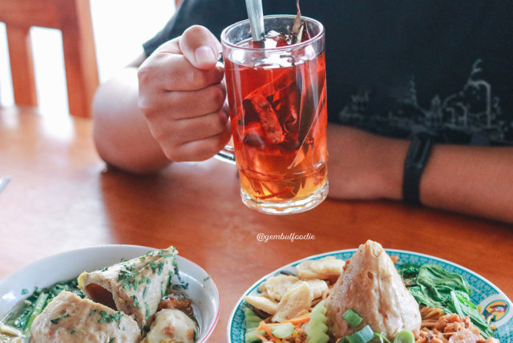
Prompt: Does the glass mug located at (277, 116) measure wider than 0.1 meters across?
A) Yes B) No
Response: B

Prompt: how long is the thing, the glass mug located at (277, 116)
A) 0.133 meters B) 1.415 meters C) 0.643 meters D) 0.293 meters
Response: A

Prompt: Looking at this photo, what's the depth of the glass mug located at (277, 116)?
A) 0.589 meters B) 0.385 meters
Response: A

